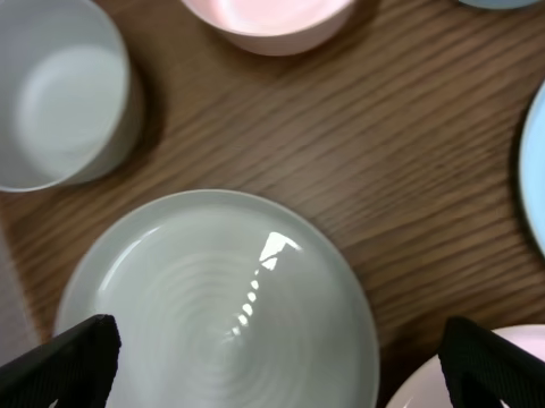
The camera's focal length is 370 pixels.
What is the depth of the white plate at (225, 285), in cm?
23.2
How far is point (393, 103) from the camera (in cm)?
22.4
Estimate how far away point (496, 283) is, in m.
0.206
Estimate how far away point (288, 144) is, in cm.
23.0
